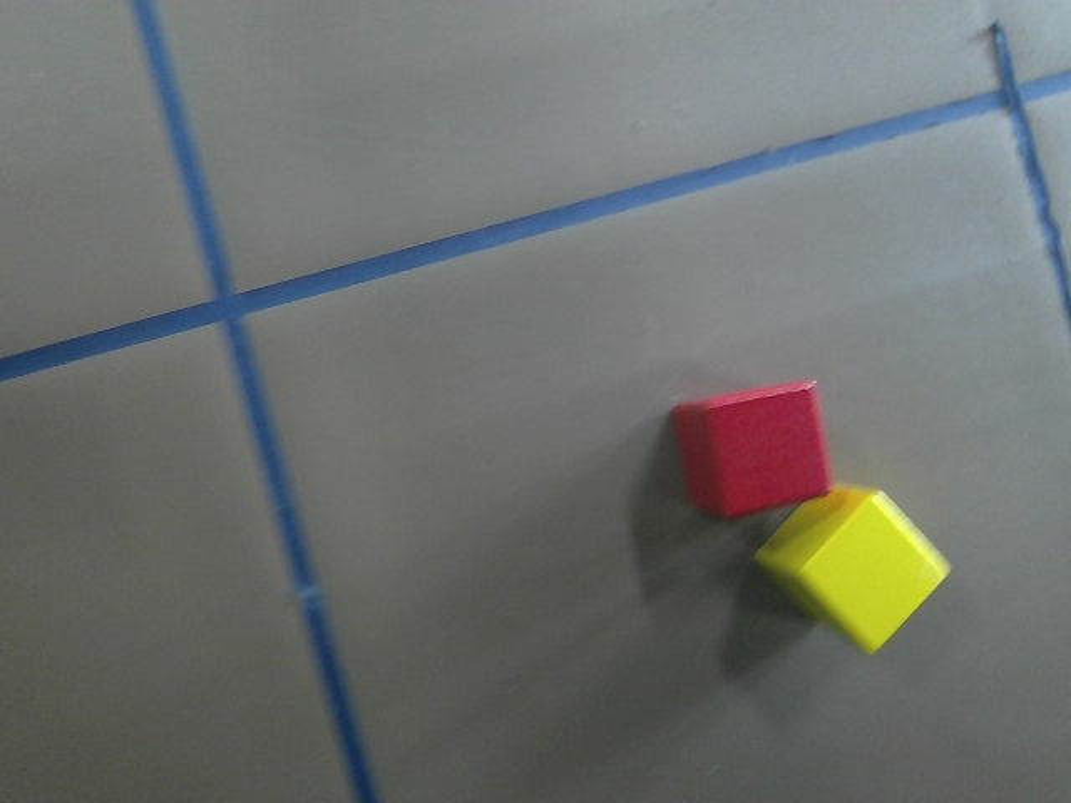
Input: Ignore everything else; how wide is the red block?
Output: The width of the red block is 2.5 inches.
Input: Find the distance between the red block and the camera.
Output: The red block has a depth from the camera of 12.8 inches.
